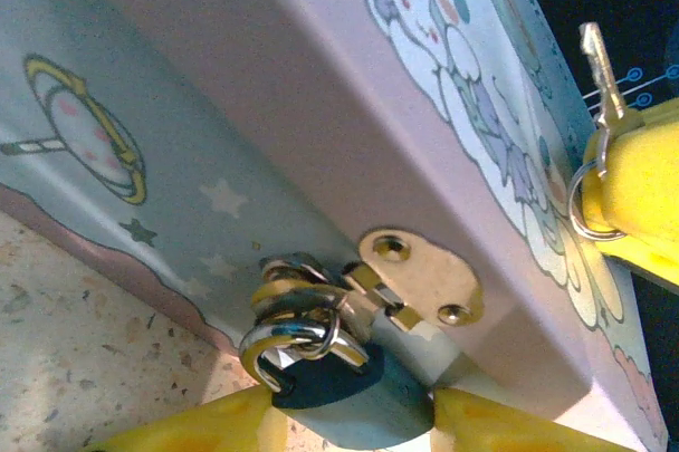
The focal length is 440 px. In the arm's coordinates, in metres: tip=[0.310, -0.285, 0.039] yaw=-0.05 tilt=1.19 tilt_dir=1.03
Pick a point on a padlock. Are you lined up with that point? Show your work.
Padlock: pixel (334, 378)
Going straight down, the gripper lands at: (356, 410)
Gap right in the picture ~ -0.016 m
Gap up in the picture ~ 0.002 m
Picture right, in the arm's axes = (cos(yaw), sin(yaw)) = (cos(-0.05), sin(-0.05)) = (0.999, -0.050)
Picture up, in the arm's axes = (-sin(yaw), cos(yaw)) = (0.050, 0.999)
Move = gap right * picture right + gap up * picture up = -0.016 * (0.999, -0.050) + 0.002 * (0.050, 0.999) = (-0.016, 0.003) m
Goal = tip + move = (0.310, -0.285) + (-0.016, 0.003) = (0.294, -0.282) m
Distance to move = sqrt((-0.016)**2 + 0.003**2) = 0.016 m
Lined up (within 0.02 m)? 0.016 < 0.02, so yes
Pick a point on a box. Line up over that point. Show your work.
Box: pixel (328, 117)
Going straight down, the gripper lands at: (356, 410)
Gap right in the picture ~ -0.051 m
Gap up in the picture ~ 0.019 m
Picture right, in the arm's axes = (cos(yaw), sin(yaw)) = (cos(-0.05), sin(-0.05)) = (0.999, -0.050)
Picture up, in the arm's axes = (-sin(yaw), cos(yaw)) = (0.050, 0.999)
Move = gap right * picture right + gap up * picture up = -0.051 * (0.999, -0.050) + 0.019 * (0.050, 0.999) = (-0.050, 0.022) m
Goal = tip + move = (0.310, -0.285) + (-0.050, 0.022) = (0.260, -0.263) m
Distance to move = sqrt((-0.050)**2 + 0.022**2) = 0.055 m
Already lined up (within 0.02 m)? 0.055 >= 0.02, so no
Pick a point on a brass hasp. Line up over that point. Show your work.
Brass hasp: pixel (422, 275)
Going straight down, the gripper lands at: (356, 410)
Gap right in the picture ~ -0.028 m (measured parallel to the ground, though from here the point appears right of the landing spot)
Gap up in the picture ~ 0.012 m
Picture right, in the arm's axes = (cos(yaw), sin(yaw)) = (cos(-0.05), sin(-0.05)) = (0.999, -0.050)
Picture up, in the arm's axes = (-sin(yaw), cos(yaw)) = (0.050, 0.999)
Move = gap right * picture right + gap up * picture up = -0.028 * (0.999, -0.050) + 0.012 * (0.050, 0.999) = (-0.027, 0.013) m
Goal = tip + move = (0.310, -0.285) + (-0.027, 0.013) = (0.283, -0.272) m
Distance to move = sqrt((-0.027)**2 + 0.013**2) = 0.030 m
Already lined up (within 0.02 m)? 0.030 >= 0.02, so no
